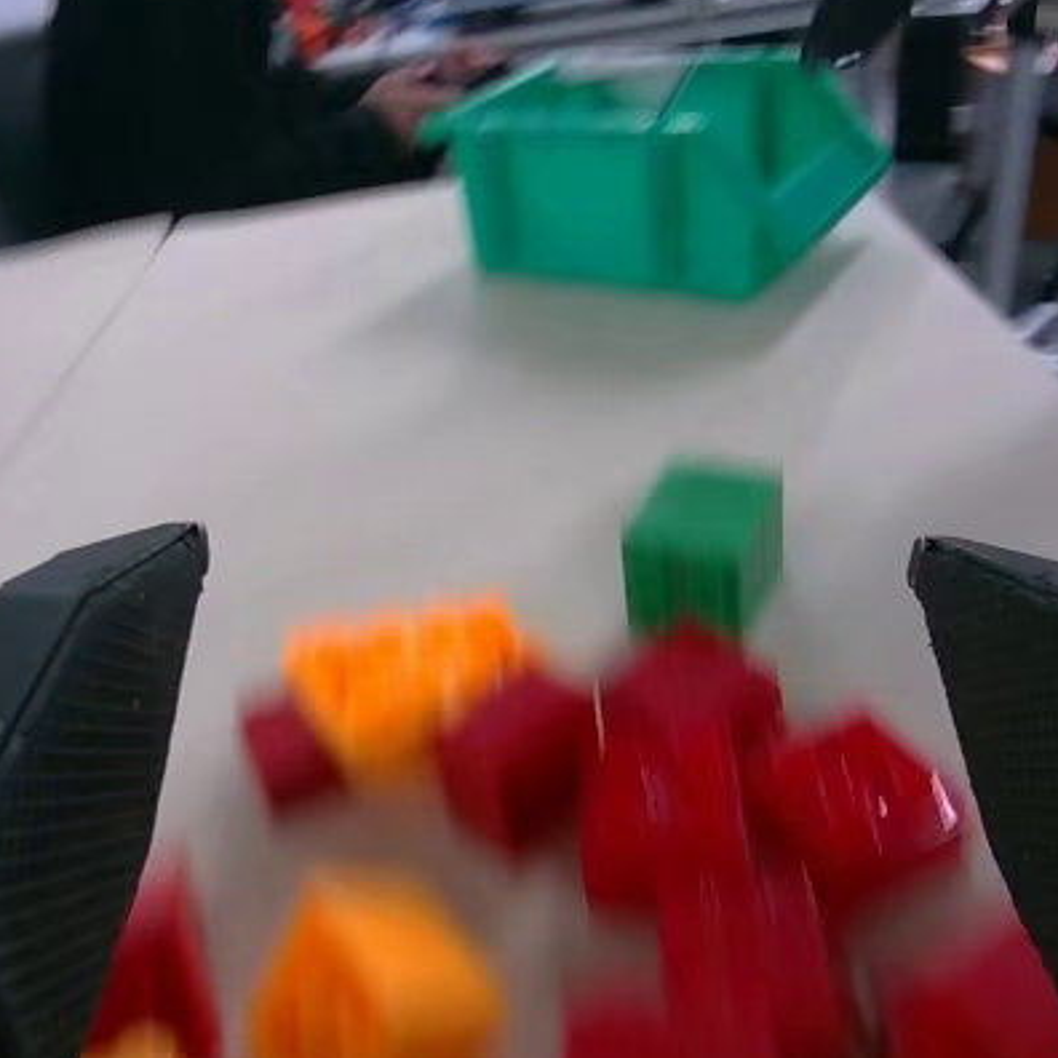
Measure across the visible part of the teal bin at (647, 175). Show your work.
True size ≈ 18.6 cm
Edge pixels: (459, 183), (887, 167)
Size in the image = sqrt((887 - 459)^2 + (183 - 167)^2) = 428 px
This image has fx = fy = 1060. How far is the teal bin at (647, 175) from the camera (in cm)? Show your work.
Depth = focal length * true size / size in the image = 1060 * 18.6 / 428 = 46.1 cm
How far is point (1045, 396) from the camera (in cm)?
34.6
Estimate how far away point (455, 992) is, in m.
0.161
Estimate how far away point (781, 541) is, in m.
0.277
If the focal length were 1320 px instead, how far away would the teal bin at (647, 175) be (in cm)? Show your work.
Depth = focal length * true size / size in the image = 1320 * 18.6 / 428 = 57.4 cm
